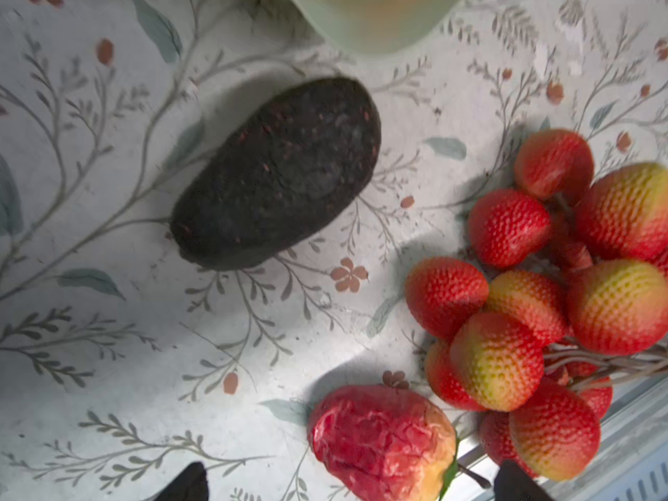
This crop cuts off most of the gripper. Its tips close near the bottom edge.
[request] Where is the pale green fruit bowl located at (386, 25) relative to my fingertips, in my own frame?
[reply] right: 0.015 meters, up: 0.108 meters, forward: 0.087 meters
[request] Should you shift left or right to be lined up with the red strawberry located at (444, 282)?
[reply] right
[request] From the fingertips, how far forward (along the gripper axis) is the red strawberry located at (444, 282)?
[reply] 0.083 meters
